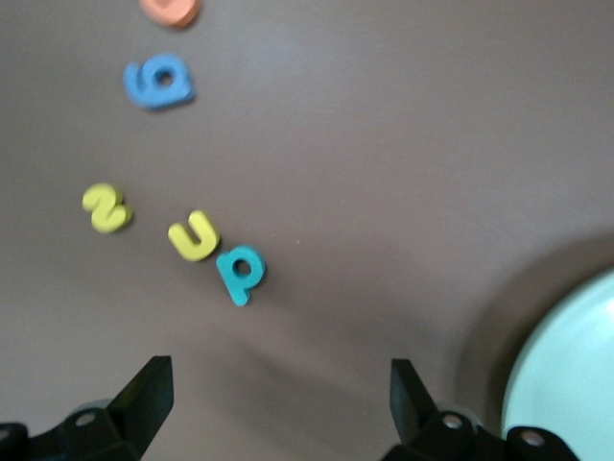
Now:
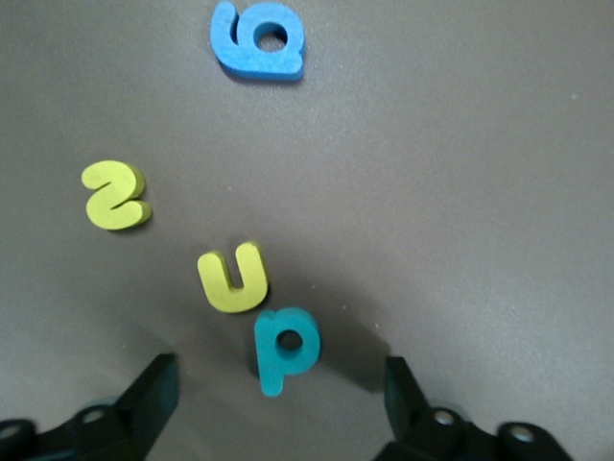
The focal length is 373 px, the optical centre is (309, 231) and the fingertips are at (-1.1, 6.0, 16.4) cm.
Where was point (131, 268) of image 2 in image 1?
[131, 251]
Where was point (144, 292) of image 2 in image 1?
[143, 263]
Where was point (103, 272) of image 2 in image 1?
[115, 259]
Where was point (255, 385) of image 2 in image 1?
[229, 301]
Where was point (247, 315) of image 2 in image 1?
[210, 258]
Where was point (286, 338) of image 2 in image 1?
[240, 265]
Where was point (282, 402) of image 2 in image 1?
[252, 310]
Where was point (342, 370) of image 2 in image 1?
[286, 278]
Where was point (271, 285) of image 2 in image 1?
[220, 234]
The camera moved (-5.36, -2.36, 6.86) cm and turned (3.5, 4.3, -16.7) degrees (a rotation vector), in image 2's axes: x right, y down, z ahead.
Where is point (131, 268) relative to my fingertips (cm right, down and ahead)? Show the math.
Match in image 1: (131, 251)
Lens distortion: small
With the camera's turn undone = (131, 251) rotated by (-3.5, -4.3, 16.7) degrees = (94, 216)
Shift in y = 216 - 268 = -52 px
Pixels from centre = 216 - 231 = -15 px
Depth = (focal length · move down - pixels from centre · move ahead) / shift = (373 · (-2.36) - (-15) · 6.86) / (-52) = (-880.28 - (-102.9)) / (-52) = -777.38 / (-52) = 14.9 cm
Right of the camera = (x - centre x) · depth / focal length = (131 - 309) · 14.9 / 373 = -7.1 cm
Down from the camera = (y - centre y) · depth / focal length = (268 - 231) · 14.9 / 373 = 1.5 cm
From the fingertips = (right, down, depth) - fingertips = (-7.1, 1.5, 14.9) - (-1.1, 6.0, 16.4) = (-6.0, -4.5, -1.5) cm
Between the fingers? no
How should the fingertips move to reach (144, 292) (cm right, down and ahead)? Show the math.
Match in image 1: (143, 263)
Lens distortion: small
With the camera's turn undone = (143, 263) rotated by (-3.5, -4.3, 16.7) degrees = (102, 232)
Shift in y = 232 - 292 = -60 px
Pixels from centre = 232 - 231 = 1 px
Depth = (focal length · move down - pixels from centre · move ahead) / shift = (373 · (-2.36) - 1 · 6.86) / (-60) = (-880.28 - 6.86) / (-60) = -887.14 / (-60) = 14.8 cm
Right of the camera = (x - centre x) · depth / focal length = (144 - 309) · 14.8 / 373 = -6.5 cm
Down from the camera = (y - centre y) · depth / focal length = (292 - 231) · 14.8 / 373 = 2.4 cm
From the fingertips = (right, down, depth) - fingertips = (-6.5, 2.4, 14.8) - (-1.1, 6.0, 16.4) = (-5.4, -3.6, -1.6) cm
Between the fingers? no
